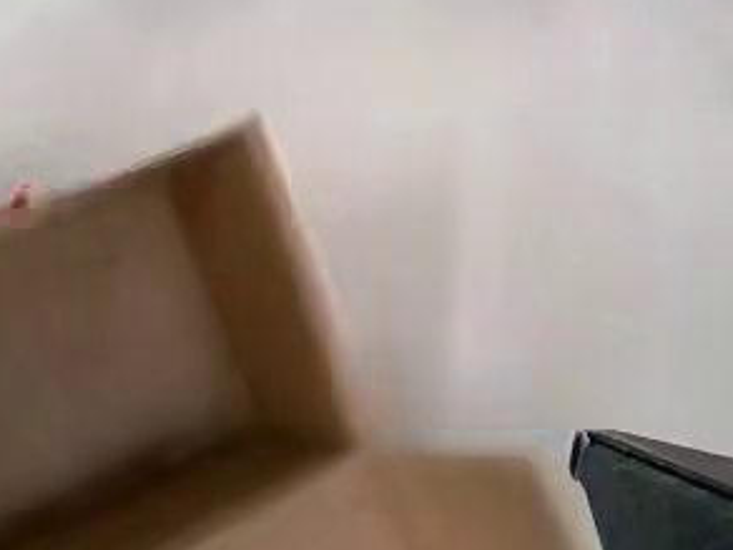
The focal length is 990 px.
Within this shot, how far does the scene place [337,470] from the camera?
25.5 centimetres

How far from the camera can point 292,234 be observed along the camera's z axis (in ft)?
0.909

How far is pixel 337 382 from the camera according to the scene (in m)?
0.271

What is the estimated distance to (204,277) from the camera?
302 mm

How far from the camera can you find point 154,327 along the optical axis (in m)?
0.293

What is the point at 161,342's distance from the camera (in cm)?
29.4

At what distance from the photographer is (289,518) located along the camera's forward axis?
0.796 feet

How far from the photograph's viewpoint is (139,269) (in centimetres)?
29.3
